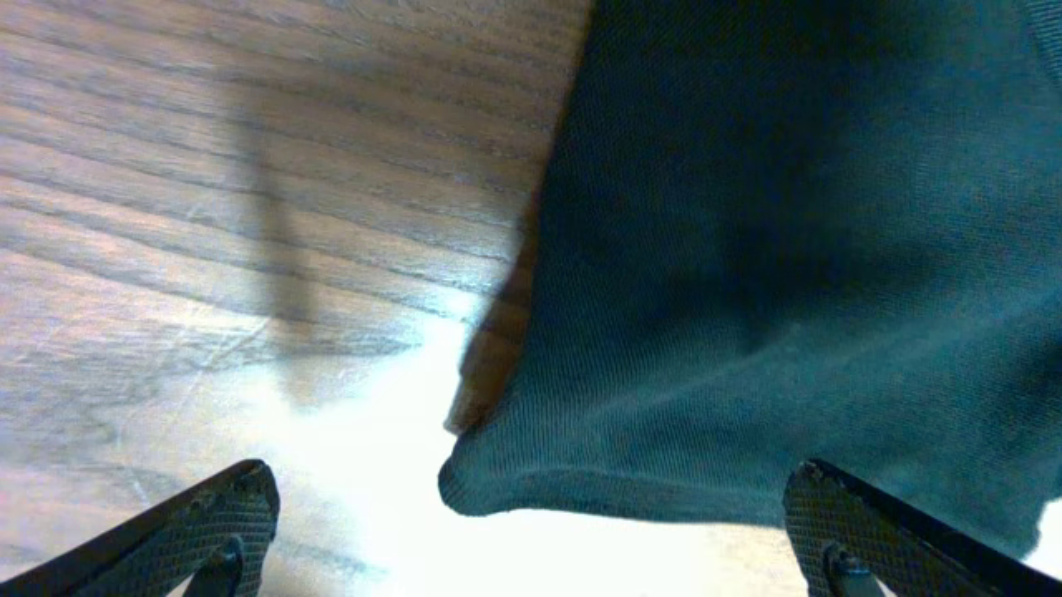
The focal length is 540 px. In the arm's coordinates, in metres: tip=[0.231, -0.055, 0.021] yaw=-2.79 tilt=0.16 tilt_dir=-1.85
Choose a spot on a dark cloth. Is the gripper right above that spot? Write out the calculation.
Dark cloth: at (798, 299)
Spot straight below the gripper: (520, 423)
Offset right in the picture ≈ 0.062 m
Offset up in the picture ≈ 0.025 m
Picture right, in the arm's axes = (cos(yaw), sin(yaw)) = (cos(-2.79), sin(-2.79)) = (-0.939, -0.344)
Picture up, in the arm's axes = (-sin(yaw), cos(yaw)) = (0.344, -0.939)
Move = offset right × picture right + offset up × picture up = 0.062 × (-0.939, -0.344) + 0.025 × (0.344, -0.939) = (-0.050, -0.045) m
Target = tip + move = (0.231, -0.055) + (-0.050, -0.045) = (0.181, -0.100) m
Length of the move = √((-0.050)² + (-0.045)²) = 0.067 m
Lined up (within 0.02 m)? 0.067 ≥ 0.02, so no
